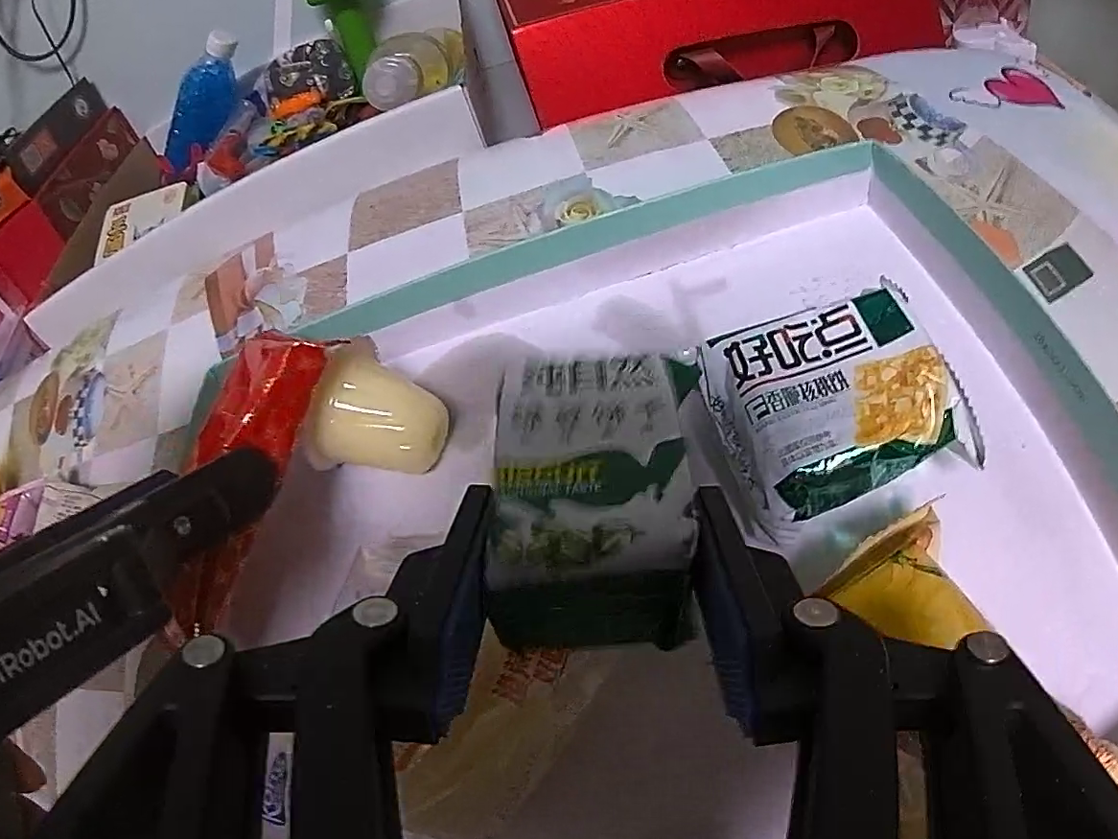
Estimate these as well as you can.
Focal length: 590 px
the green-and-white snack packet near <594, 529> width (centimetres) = 3.6
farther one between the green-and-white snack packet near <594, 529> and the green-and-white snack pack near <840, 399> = green-and-white snack pack
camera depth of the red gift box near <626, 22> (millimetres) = 340
